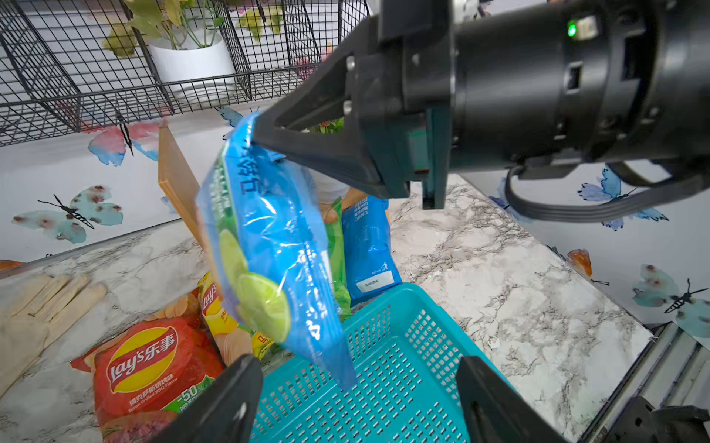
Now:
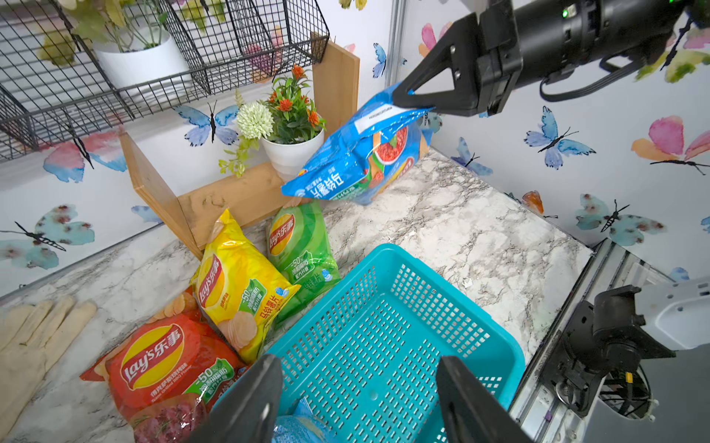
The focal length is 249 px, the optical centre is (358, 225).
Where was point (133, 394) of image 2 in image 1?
[112, 398]
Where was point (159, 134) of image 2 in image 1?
[199, 131]
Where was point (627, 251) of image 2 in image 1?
[698, 344]
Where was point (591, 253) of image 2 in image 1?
[651, 336]
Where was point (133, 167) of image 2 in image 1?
[164, 161]
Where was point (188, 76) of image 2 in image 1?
[231, 80]
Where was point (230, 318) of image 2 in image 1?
[228, 332]
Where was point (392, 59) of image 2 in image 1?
hidden
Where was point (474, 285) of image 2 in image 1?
[502, 348]
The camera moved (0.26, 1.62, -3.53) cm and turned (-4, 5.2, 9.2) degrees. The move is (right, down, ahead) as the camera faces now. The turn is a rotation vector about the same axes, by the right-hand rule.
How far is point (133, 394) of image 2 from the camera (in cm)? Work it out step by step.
Same point in image 1: (112, 398)
Lens distortion: small, but non-square pixels can throw off triangulation
Depth by eye ≈ 32.6 cm
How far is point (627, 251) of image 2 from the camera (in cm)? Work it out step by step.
Same point in image 1: (698, 344)
Lens distortion: small, but non-square pixels can throw off triangulation
Depth by eye ≈ 59.2 cm
